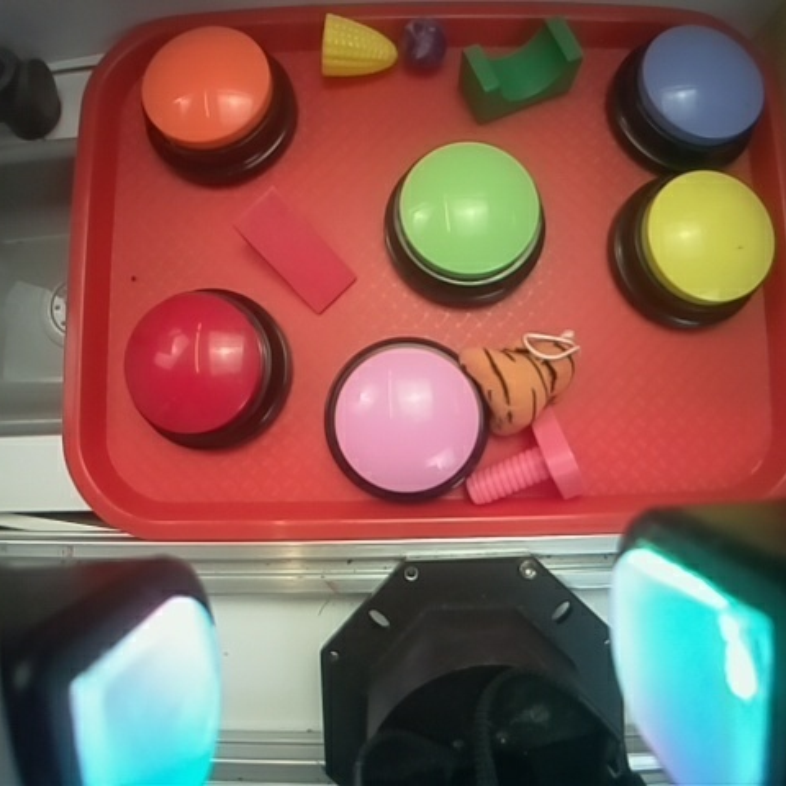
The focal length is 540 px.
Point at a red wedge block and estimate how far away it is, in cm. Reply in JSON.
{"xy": [293, 248], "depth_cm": 28.5}
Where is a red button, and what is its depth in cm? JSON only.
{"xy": [200, 362], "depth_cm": 26.1}
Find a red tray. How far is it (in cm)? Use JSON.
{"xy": [714, 442], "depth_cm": 29.1}
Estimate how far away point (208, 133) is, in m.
0.271
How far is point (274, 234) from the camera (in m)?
0.282
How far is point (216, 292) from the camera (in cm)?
27.9
